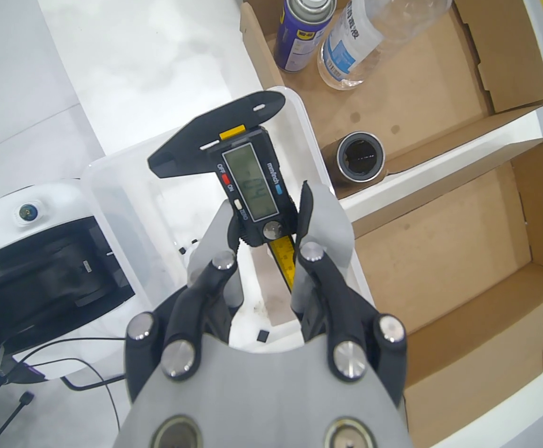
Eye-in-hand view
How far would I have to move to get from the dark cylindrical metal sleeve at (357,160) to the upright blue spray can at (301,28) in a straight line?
0.134m.
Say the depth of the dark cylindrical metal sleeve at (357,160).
0.236m.
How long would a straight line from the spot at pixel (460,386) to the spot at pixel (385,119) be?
0.399m.
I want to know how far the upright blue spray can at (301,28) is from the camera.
0.177m.
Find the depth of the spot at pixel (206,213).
0.284m.
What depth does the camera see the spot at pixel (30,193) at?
0.600m.
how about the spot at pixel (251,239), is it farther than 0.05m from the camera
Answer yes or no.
Yes.
